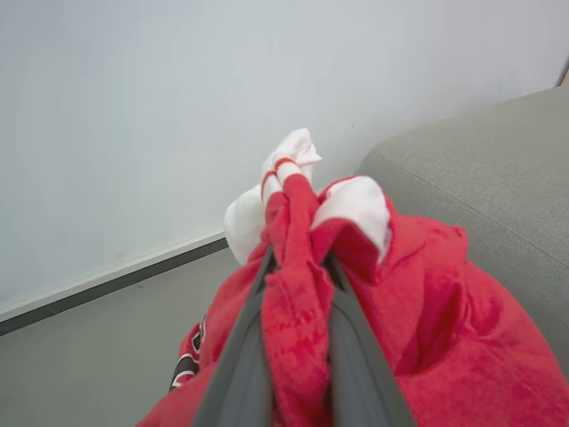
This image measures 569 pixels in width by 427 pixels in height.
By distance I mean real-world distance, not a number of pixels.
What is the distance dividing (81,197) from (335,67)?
652mm

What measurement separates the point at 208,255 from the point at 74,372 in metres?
0.397

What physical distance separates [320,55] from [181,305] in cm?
69.3

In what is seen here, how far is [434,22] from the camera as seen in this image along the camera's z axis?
799 mm

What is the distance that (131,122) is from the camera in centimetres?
57.8

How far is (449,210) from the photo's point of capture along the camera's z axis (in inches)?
18.56

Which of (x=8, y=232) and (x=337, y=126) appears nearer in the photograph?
(x=8, y=232)

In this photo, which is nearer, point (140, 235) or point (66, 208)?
point (66, 208)

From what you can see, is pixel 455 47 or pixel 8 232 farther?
pixel 455 47

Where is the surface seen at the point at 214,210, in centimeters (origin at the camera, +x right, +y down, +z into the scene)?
(-18.5, -0.7, 78.2)

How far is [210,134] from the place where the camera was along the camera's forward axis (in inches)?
26.28

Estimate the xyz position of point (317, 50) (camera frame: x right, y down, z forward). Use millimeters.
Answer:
(78, -382, 683)

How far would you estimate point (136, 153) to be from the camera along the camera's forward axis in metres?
0.613

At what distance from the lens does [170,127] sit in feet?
2.029

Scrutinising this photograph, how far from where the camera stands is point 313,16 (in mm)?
638

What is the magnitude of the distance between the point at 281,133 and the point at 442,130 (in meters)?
0.376

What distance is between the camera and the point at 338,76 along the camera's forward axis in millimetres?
750
